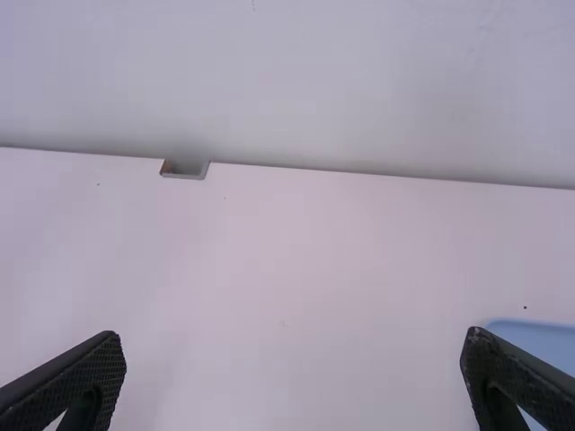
What's the camera-distance offset of point (347,158) beyond point (196,379) (metres)? Reply in plain English. 0.137 m, approximately.
Camera-wise, point (464,297) or point (33,118), which is closer? Reply in plain English. Point (464,297), I think.
Which one is farther, camera-wise: point (281,211) or point (294,388)? Reply in plain English. I think point (281,211).
In three-dimensional space, how far apart are point (464,297) and point (304,344) (metres)? Reply in plain English. Straight line: 0.176 m.
